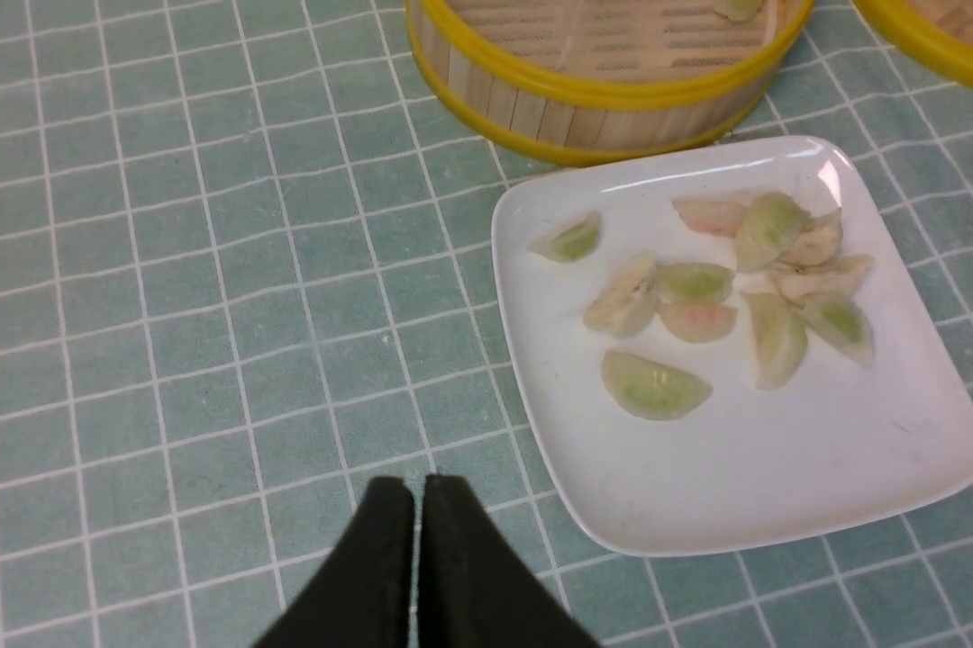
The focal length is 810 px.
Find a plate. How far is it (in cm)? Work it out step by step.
Location: (803, 460)
Endpoints: (519, 384), (926, 311)
Apparent span = sqrt((926 - 519)**2 + (384 - 311)**2) = 413 px
Actual span ~ 23.8 cm
Depth = focal length * actual span / apparent span = 810 * 23.8 / 413 = 46.7 cm
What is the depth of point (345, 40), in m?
0.569
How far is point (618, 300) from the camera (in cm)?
46.4
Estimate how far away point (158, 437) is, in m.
0.457
